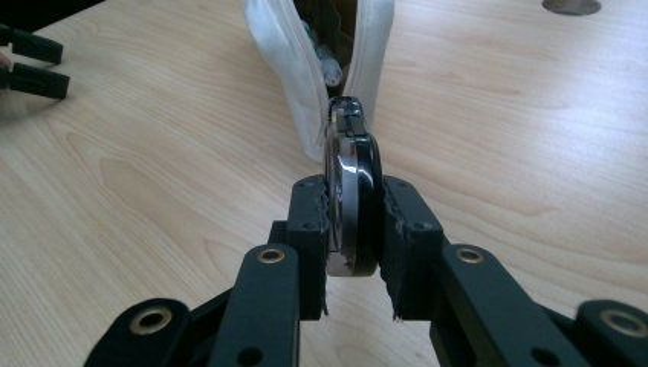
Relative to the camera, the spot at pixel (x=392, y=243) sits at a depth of 3 in.
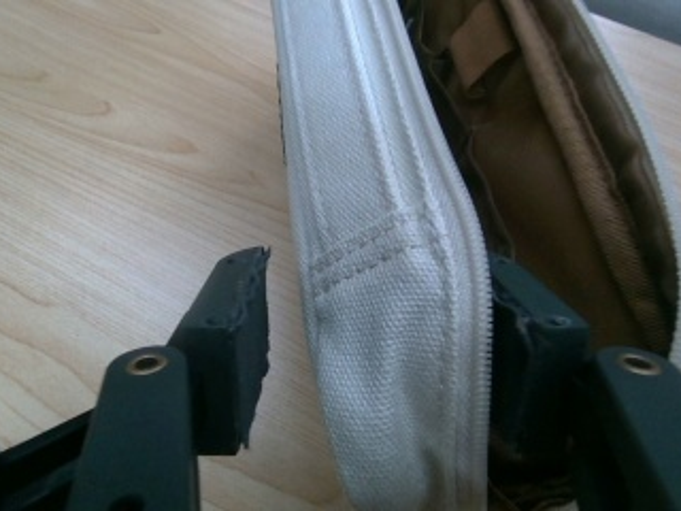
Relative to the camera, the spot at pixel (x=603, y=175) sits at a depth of 4 in.
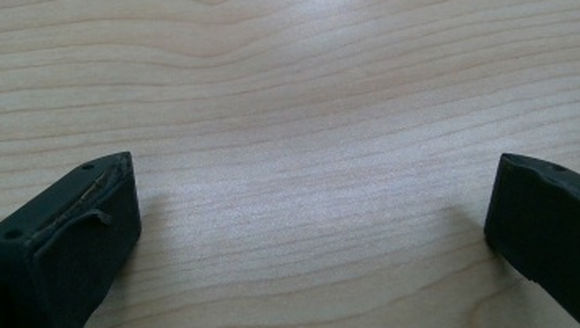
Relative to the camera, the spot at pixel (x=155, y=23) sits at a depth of 5 in.
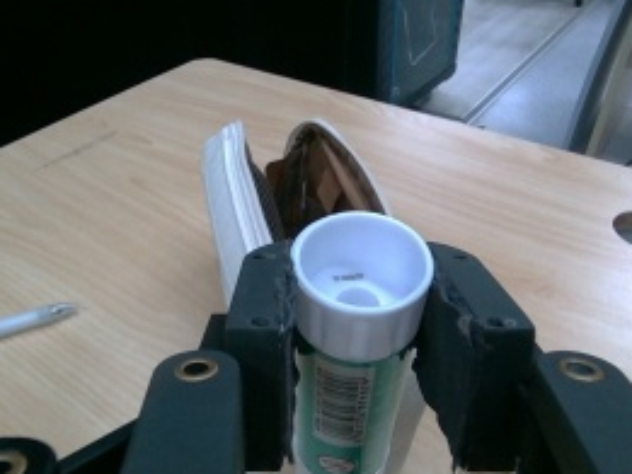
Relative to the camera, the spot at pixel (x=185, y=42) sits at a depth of 57 in.
